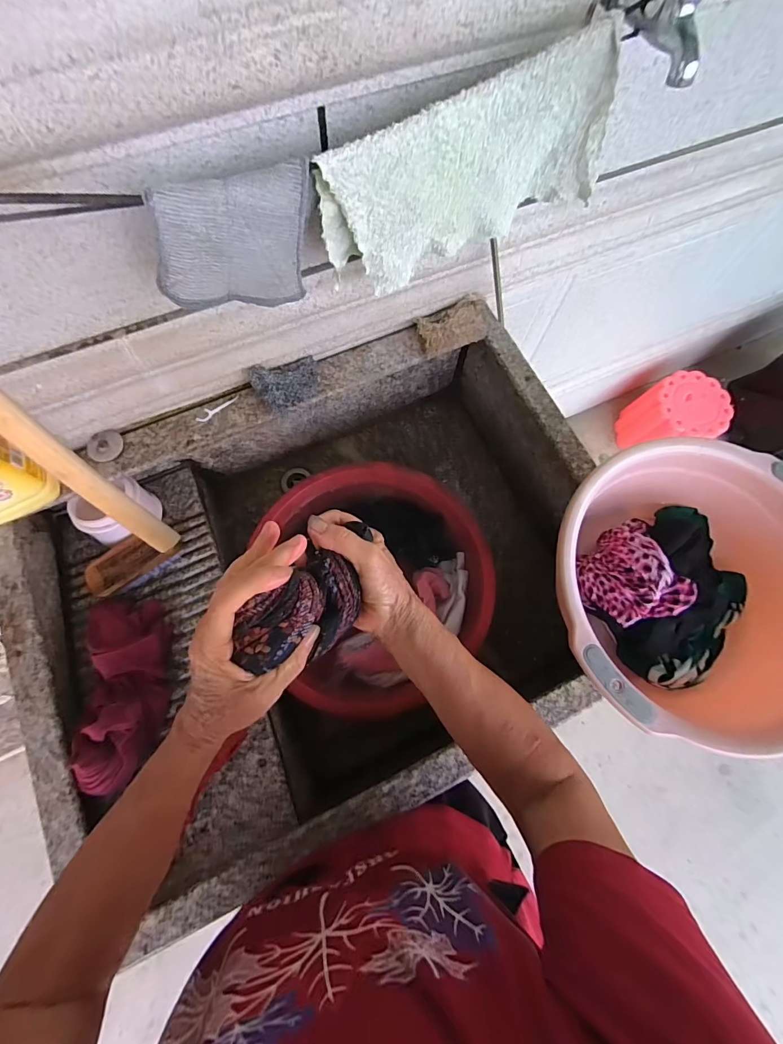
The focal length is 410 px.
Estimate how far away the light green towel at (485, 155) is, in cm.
40.2
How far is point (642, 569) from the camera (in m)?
0.45
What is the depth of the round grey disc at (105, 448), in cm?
57.2
